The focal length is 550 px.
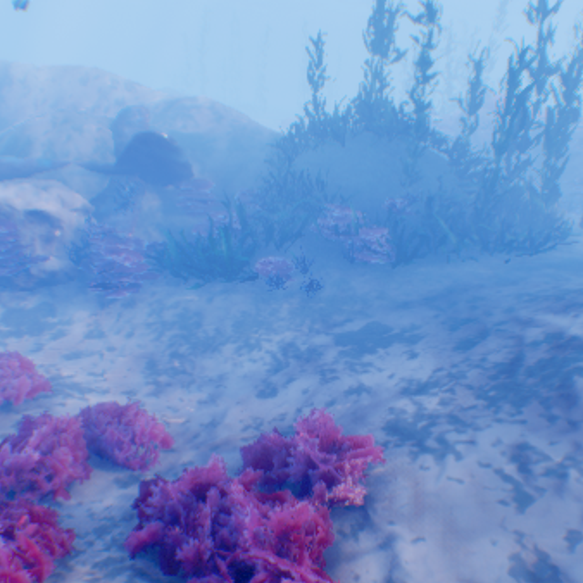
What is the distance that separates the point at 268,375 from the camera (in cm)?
969

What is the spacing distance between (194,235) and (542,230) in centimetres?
926

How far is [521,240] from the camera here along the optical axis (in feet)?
45.2

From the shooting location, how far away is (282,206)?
15.5 metres

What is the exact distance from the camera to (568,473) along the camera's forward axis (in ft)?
16.8

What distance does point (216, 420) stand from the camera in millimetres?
8374

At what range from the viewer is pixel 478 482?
5.42 m

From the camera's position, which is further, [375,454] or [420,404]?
[420,404]

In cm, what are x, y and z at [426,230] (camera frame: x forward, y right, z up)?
(1420, 352, 153)

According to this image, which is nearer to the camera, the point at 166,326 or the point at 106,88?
the point at 166,326

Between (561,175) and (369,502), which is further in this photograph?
(561,175)

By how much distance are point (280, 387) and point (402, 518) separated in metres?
4.08

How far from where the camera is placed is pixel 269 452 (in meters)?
6.19

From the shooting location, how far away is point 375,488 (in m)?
5.79

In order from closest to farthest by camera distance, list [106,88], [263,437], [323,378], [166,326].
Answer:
[263,437]
[323,378]
[166,326]
[106,88]

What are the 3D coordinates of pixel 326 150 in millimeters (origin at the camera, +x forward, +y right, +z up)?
(16211, 1069, 3988)

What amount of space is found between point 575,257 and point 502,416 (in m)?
8.11

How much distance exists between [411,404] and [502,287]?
4.57m

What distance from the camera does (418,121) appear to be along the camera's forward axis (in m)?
13.9

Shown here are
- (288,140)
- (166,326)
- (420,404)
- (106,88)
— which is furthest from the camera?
(106,88)

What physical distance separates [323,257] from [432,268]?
8.91 ft

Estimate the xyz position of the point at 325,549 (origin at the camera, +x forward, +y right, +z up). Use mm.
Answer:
(4955, 322, -2406)

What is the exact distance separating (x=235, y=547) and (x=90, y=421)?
3712 mm
